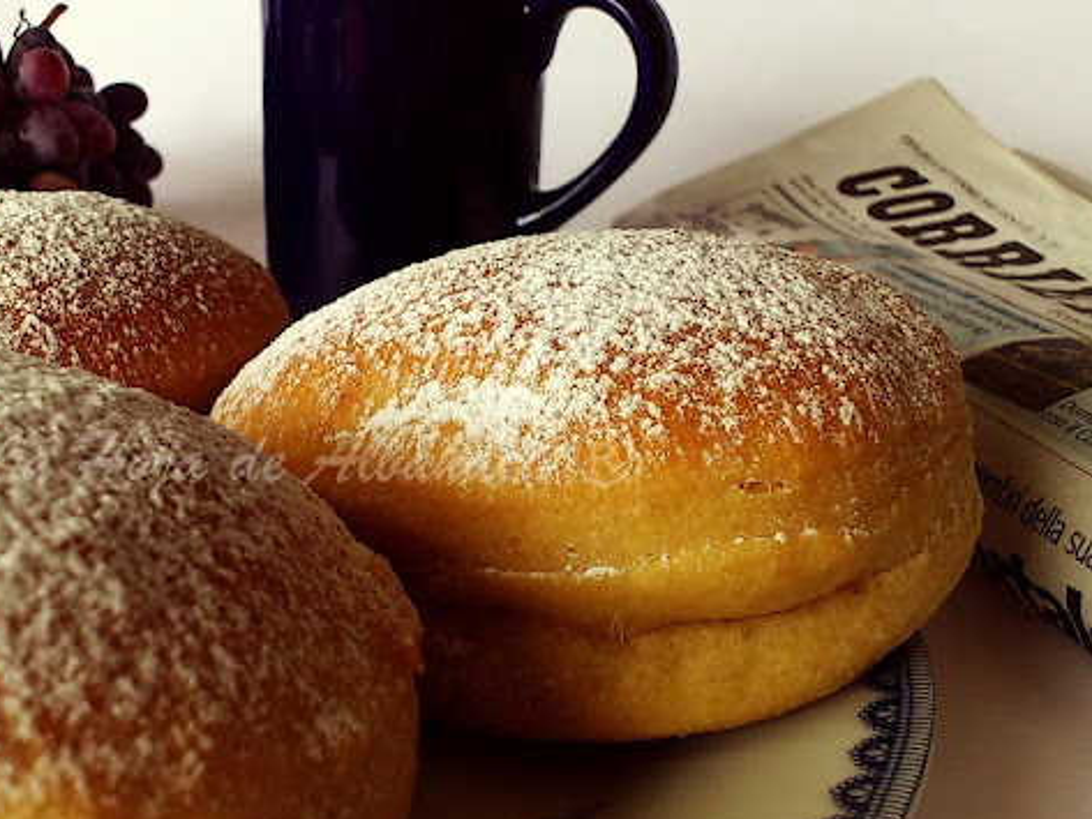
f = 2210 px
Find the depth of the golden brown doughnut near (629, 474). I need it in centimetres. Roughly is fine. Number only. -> 27
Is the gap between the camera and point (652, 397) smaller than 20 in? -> yes
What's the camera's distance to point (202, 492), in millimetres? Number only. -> 251
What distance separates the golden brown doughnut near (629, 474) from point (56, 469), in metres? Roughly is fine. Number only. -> 0.07
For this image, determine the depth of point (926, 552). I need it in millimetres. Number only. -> 291
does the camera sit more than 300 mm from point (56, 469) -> no
